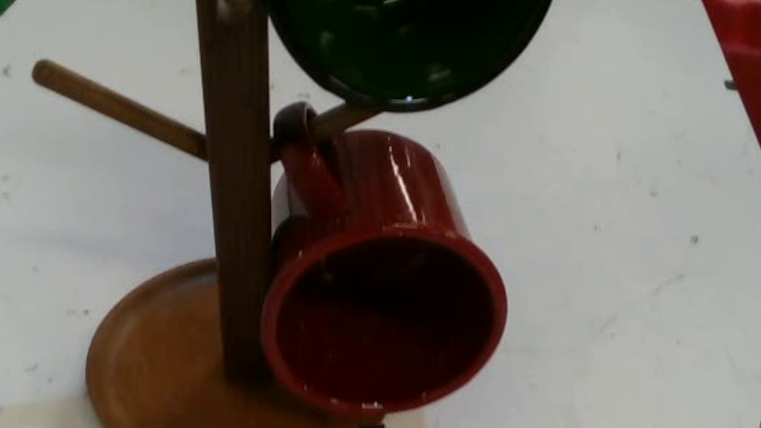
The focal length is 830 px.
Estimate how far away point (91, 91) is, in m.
0.291
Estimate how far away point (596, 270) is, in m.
0.507
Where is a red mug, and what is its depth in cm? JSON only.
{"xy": [384, 303], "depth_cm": 41.9}
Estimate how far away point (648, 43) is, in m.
0.734
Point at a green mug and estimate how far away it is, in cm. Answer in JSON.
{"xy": [394, 41], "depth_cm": 29.7}
